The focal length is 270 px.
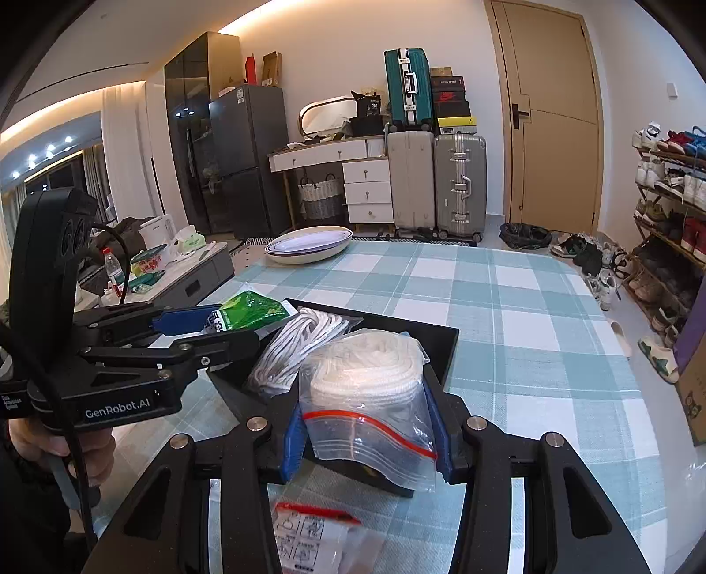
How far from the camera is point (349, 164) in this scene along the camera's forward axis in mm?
1752

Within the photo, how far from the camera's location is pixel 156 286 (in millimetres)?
806

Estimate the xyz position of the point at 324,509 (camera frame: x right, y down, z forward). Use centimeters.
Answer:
(-2.9, 14.1, 14.7)

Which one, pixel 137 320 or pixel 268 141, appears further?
pixel 268 141

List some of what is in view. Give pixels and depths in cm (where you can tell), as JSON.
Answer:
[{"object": "tray", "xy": [446, 349]}, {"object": "zip bag", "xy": [366, 406], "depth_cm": 9.6}]

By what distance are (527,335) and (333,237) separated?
0.46 m

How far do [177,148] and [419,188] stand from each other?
264.7 cm

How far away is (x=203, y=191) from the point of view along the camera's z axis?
2317 millimetres

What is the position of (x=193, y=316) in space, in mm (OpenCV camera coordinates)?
(-126, 8, 168)

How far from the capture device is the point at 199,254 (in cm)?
102.1

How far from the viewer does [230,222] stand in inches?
91.04

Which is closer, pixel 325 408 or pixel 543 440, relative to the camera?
pixel 543 440

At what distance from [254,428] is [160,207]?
3795 mm

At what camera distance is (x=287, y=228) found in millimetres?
2341

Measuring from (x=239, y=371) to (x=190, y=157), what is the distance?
301.0 centimetres

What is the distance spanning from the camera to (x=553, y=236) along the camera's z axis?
1821 millimetres

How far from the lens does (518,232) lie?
1132 mm

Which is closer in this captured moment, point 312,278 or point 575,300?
point 575,300
